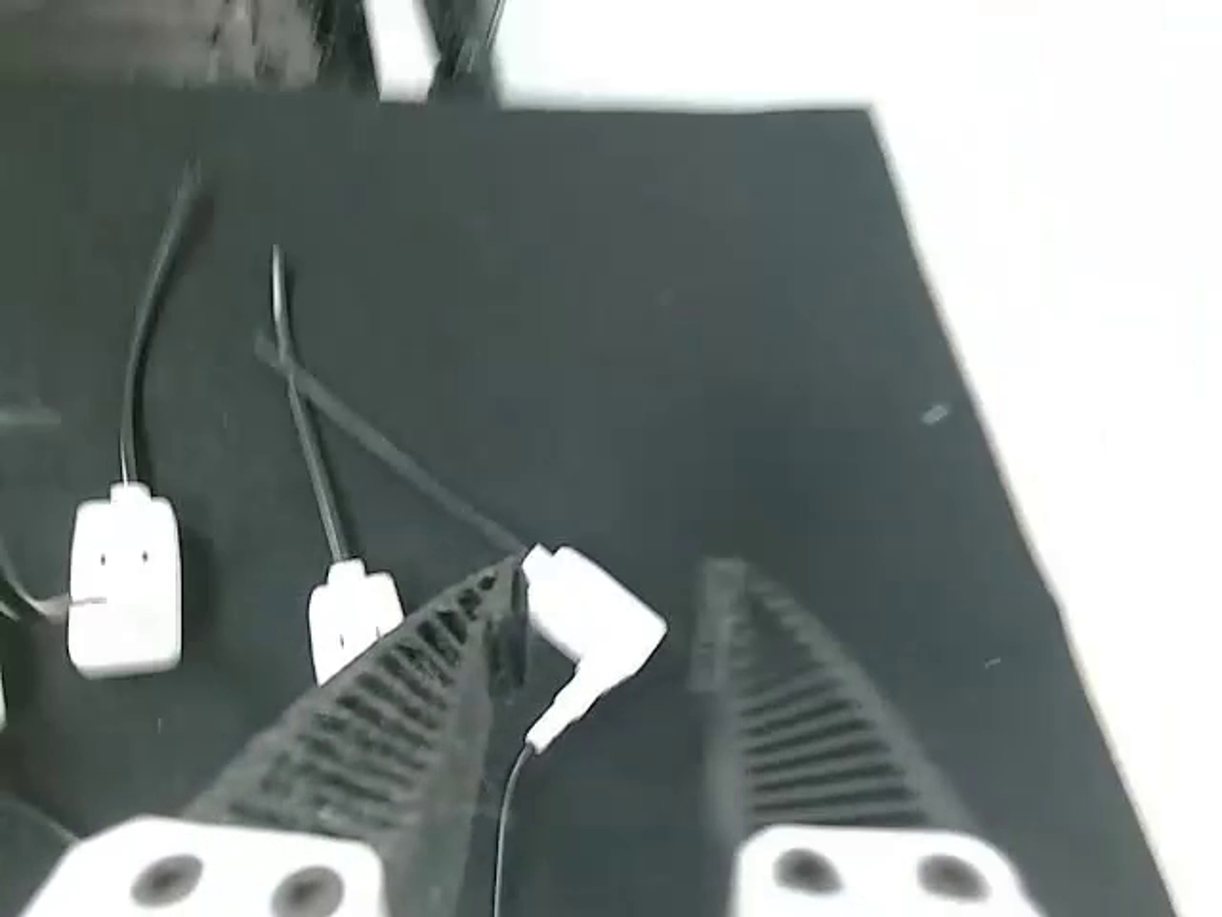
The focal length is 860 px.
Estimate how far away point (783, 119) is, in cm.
43.8
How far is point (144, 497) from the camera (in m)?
0.29
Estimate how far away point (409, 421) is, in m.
0.34
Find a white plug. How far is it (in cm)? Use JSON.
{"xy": [125, 574], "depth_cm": 27.8}
